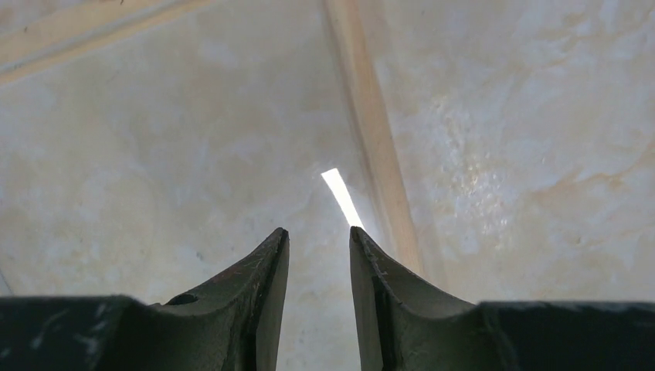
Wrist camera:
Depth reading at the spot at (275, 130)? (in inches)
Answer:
approximately 8.1 in
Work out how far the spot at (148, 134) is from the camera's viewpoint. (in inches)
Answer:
approximately 8.5 in
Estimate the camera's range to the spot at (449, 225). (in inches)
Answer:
approximately 8.0 in
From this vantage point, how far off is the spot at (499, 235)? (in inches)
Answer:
approximately 7.9 in
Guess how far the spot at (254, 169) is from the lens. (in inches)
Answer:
approximately 8.4 in
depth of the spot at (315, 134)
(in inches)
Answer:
approximately 8.0 in
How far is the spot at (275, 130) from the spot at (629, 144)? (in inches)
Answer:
approximately 7.8 in
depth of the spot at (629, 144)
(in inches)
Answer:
approximately 7.1 in
